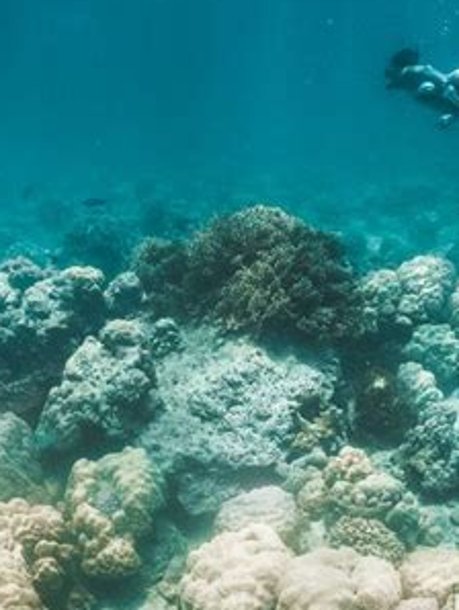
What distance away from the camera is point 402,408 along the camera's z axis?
9.21m

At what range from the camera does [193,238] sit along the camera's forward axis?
1067cm

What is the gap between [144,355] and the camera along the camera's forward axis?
8.77 meters

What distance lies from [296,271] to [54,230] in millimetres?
20054

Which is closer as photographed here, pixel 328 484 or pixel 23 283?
pixel 328 484

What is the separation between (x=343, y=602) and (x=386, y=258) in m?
12.8

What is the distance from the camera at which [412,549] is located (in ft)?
24.1

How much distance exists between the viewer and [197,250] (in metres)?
10.2

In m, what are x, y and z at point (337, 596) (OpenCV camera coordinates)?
(0.75, 1.96, 5.60)

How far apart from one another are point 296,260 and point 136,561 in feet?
12.8

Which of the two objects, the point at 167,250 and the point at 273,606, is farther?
the point at 167,250

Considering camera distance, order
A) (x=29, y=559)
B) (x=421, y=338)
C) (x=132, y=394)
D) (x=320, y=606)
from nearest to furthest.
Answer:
(x=320, y=606), (x=29, y=559), (x=132, y=394), (x=421, y=338)

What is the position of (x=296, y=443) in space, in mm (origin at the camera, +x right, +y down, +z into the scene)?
(694, 1370, 8135)

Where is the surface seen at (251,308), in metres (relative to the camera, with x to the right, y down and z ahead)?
(0.26, 0.02, 9.00)

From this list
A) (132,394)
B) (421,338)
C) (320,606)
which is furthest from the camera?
(421,338)

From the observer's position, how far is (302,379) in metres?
8.51

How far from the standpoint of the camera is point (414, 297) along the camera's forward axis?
1094 cm

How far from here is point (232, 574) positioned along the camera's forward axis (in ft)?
19.9

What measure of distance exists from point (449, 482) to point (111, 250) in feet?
38.0

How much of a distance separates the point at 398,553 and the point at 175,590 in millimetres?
1961

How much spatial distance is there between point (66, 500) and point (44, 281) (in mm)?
3591

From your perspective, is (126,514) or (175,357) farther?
(175,357)

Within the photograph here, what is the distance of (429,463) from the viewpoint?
8.37 metres
